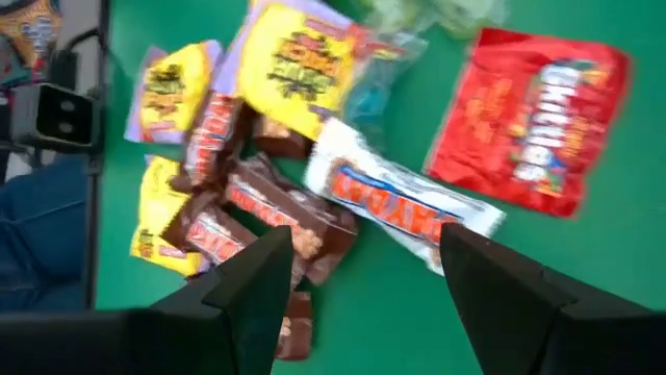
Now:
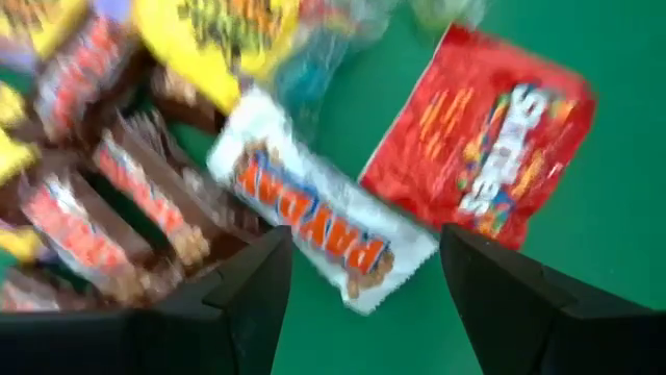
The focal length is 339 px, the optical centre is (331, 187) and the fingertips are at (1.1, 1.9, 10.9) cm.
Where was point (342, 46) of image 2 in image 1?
[392, 69]
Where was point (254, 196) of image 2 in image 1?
[346, 199]
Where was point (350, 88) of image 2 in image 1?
[405, 99]
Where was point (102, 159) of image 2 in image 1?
[232, 193]
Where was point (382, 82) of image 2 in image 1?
[430, 90]
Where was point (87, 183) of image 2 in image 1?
[225, 212]
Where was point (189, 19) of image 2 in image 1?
[274, 79]
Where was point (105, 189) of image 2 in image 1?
[238, 214]
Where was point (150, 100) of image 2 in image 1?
[254, 146]
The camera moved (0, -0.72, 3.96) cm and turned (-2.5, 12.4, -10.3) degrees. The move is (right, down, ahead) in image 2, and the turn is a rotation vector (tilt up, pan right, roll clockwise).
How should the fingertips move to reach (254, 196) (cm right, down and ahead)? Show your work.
Same point in image 1: (346, 199)
Lens distortion: small
Without the rotation = (346, 199) rotated by (2.5, -12.4, 10.3) degrees = (271, 180)
Parallax in x = 271 - 254 = 17 px
Pixels from centre = 271 - 331 = -60 px
Depth = (focal length × move right - pixels from centre × move ahead) / parallax = (339 × 0 - (-60) × 3.96) / 17 = (0 - (-237.6)) / 17 = 237.6 / 17 = 14.0 cm
Right of the camera = (x - centre x) × depth / focal length = (254 - 331) × 14.0 / 339 = -3.2 cm
Down from the camera = (y - centre y) × depth / focal length = (196 - 187) × 14.0 / 339 = 0.4 cm
From the fingertips = (right, down, depth) - fingertips = (-3.2, 0.4, 14.0) - (1.1, 1.9, 10.9) = (-4.3, -1.5, 3.1) cm
Between the fingers? no
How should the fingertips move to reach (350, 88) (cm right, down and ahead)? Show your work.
Same point in image 1: (405, 99)
Lens distortion: small
Without the rotation = (405, 99) rotated by (2.5, -12.4, 10.3) degrees = (347, 94)
Parallax in y = 94 - 88 = 6 px, too small to triangulate
Depth ≈ 16.0 cm
Right of the camera = (x - centre x) × depth / focal length = (350 - 331) × 16.0 / 339 = 0.9 cm
Down from the camera = (y - centre y) × depth / focal length = (88 - 187) × 16.0 / 339 = -4.7 cm
From the fingertips = (right, down, depth) - fingertips = (0.9, -4.7, 16.0) - (1.1, 1.9, 10.9) = (-0.2, -6.6, 5.1) cm
Between the fingers? no
